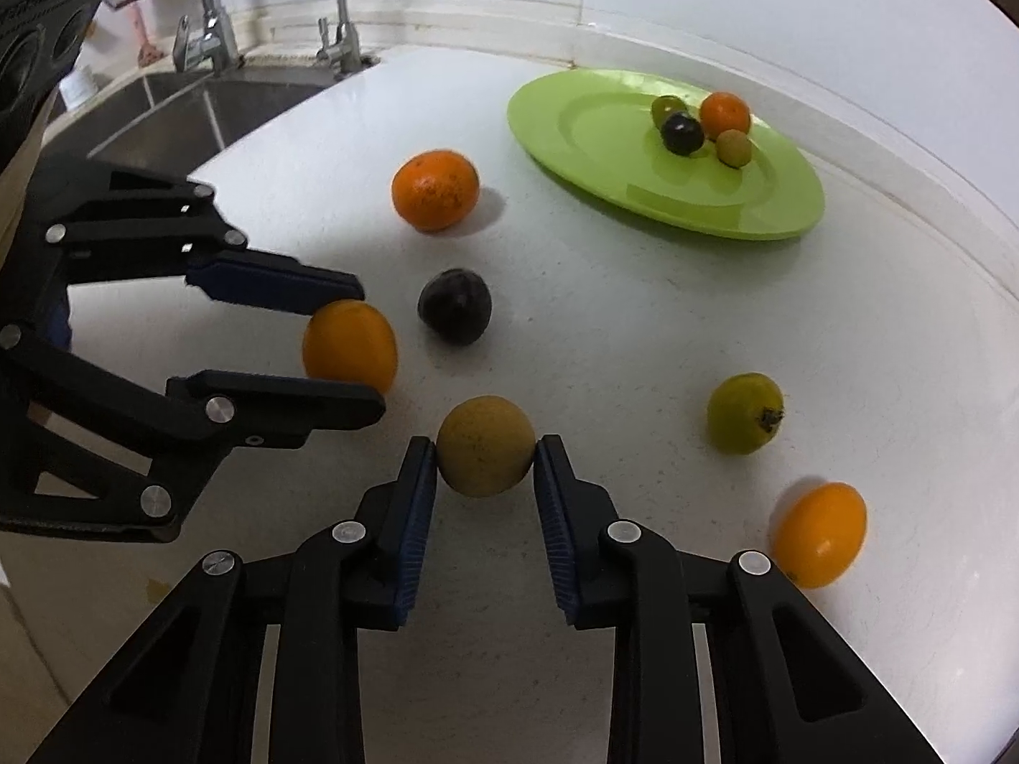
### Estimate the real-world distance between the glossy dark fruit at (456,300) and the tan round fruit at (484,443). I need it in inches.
2.4in

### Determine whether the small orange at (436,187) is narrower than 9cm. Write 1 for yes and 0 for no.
1

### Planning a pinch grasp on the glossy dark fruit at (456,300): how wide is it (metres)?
0.026m

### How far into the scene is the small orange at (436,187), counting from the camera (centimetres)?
18.4cm

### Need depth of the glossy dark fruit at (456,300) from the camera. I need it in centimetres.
15.3cm

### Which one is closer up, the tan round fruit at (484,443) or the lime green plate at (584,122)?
the tan round fruit

